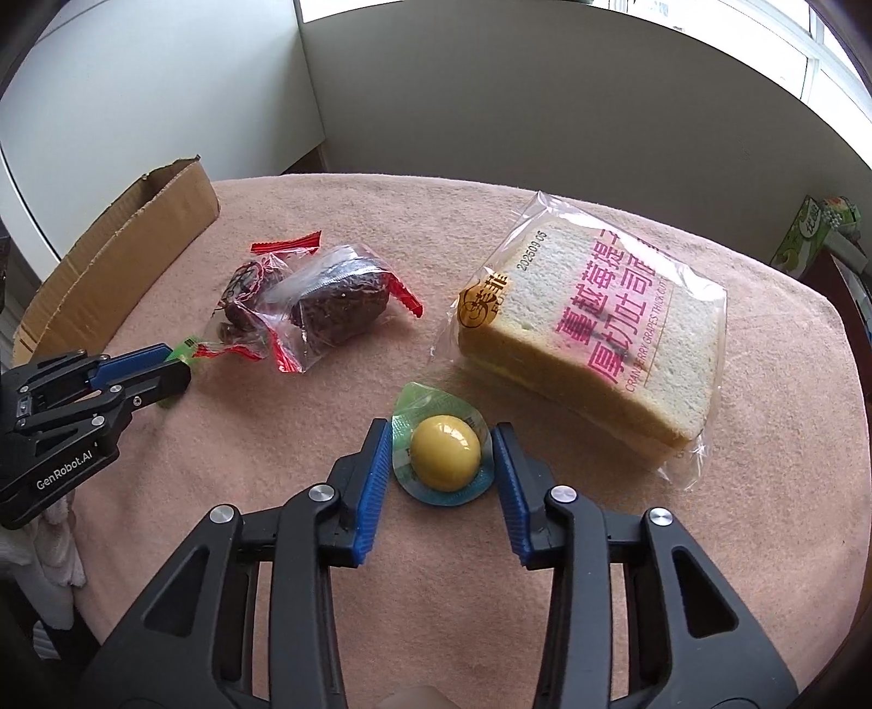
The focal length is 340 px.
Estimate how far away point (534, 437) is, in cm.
12.3
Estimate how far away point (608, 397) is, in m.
0.101
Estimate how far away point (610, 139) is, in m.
0.463
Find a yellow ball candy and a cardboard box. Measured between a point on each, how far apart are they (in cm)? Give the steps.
Yellow ball candy: at (446, 449), depth ≈ 10.6 cm
Cardboard box: at (177, 190), depth ≈ 19.3 cm
Gap in the image plane ≈ 27.0 cm
Depth gap = 19.3 − 10.6 = 8.7 cm
Distance = √(gap in the image plane² + depth gap²) = √(27.0² + 8.7²) = 28.4 cm
